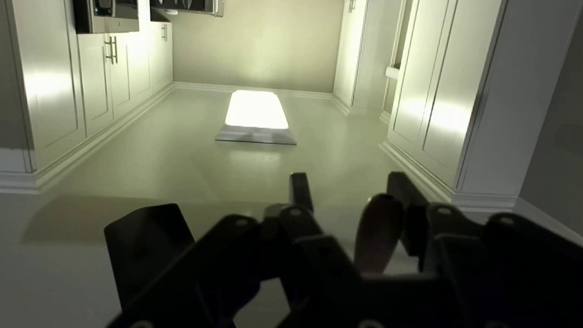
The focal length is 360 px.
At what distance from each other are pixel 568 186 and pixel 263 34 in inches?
129.06

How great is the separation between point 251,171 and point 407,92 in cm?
109.7

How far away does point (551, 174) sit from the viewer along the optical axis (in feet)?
5.049

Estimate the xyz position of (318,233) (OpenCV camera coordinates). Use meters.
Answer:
(0.008, 0.022, 0.113)

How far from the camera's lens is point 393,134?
7.937ft

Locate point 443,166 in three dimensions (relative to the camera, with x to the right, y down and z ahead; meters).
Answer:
(0.735, 0.014, 1.768)

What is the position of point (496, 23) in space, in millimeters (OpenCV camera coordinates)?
(816, -560, 1457)

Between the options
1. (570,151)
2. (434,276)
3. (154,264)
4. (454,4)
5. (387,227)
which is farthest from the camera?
(454,4)

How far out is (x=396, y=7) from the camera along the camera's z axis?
10.880ft

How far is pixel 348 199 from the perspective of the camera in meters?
1.656

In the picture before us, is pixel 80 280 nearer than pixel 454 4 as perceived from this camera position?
Yes

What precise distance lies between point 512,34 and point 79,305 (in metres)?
1.753

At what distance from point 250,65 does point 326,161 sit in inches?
91.47

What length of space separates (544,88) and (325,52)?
2840 mm

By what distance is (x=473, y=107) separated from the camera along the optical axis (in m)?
1.561

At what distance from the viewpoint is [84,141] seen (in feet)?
6.114

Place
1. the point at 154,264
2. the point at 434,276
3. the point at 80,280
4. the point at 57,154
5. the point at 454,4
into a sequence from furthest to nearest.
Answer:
the point at 454,4, the point at 57,154, the point at 80,280, the point at 154,264, the point at 434,276

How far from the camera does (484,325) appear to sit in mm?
71

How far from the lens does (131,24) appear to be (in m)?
2.368

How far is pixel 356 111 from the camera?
142.31 inches

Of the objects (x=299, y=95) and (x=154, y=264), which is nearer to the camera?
(x=154, y=264)

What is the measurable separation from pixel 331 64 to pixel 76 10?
2.926 m

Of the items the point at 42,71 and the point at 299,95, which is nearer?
the point at 42,71
